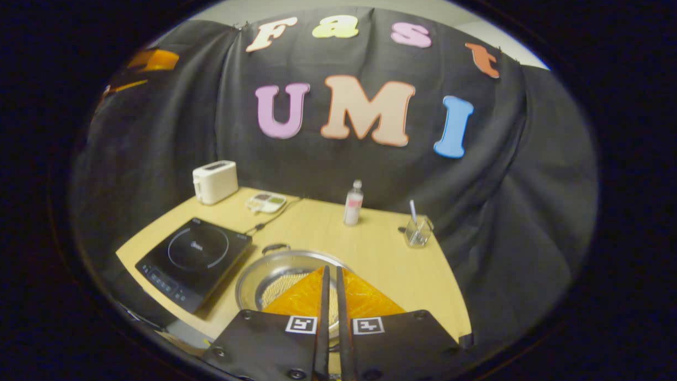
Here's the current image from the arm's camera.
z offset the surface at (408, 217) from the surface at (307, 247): 287 mm
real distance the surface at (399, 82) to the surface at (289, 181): 721 mm
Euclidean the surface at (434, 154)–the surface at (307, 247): 670 mm
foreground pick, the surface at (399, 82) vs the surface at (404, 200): The surface at (399, 82)
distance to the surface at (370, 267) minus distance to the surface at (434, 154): -193 mm
